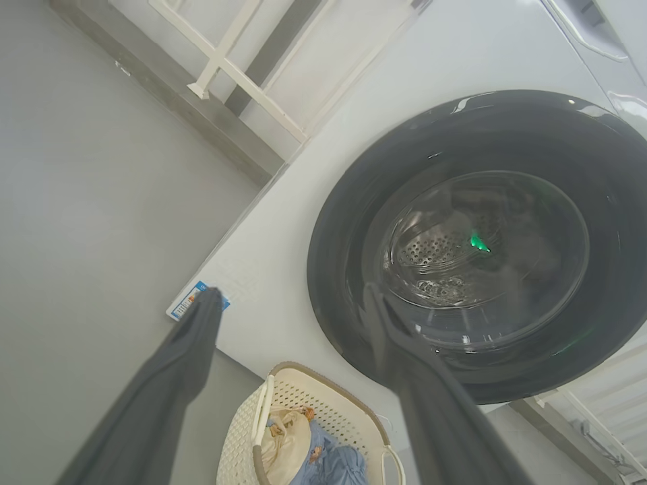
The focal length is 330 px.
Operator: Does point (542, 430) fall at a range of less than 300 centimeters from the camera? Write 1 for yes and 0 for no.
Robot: 1
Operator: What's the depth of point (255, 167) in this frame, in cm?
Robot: 124.4
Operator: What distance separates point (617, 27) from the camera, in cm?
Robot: 37.5
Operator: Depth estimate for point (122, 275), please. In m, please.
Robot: 0.611
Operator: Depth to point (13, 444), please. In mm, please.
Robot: 343
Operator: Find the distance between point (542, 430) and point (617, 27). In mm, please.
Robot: 2073
